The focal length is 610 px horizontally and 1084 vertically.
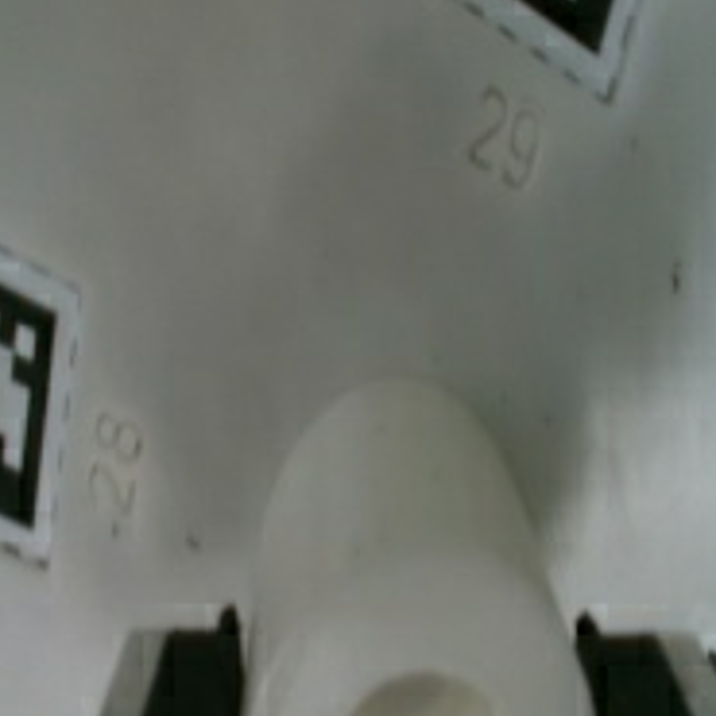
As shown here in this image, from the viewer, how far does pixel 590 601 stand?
0.099m

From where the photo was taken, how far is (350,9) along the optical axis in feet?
0.257

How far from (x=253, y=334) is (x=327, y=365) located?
0.011 meters

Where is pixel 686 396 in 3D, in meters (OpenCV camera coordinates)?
(0.050, 0.003, 0.093)

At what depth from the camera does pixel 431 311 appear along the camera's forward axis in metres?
0.088

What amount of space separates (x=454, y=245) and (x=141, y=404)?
0.151ft

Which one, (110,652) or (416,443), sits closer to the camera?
(416,443)

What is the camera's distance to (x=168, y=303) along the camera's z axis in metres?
0.085

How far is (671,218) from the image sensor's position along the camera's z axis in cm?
8.7

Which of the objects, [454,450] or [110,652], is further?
[110,652]

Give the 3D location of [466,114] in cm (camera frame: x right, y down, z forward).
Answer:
(1.5, -1.9, 8.2)

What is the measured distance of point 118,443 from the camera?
0.289 feet

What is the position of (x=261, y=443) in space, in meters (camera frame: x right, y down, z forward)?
(-0.014, 0.007, 0.090)

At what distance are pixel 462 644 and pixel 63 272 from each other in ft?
0.193

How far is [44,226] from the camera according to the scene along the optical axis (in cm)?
8.1

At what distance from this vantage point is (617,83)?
0.271ft

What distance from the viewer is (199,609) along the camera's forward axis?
9.5cm

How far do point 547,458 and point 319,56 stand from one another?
48mm

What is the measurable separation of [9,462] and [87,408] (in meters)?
0.012
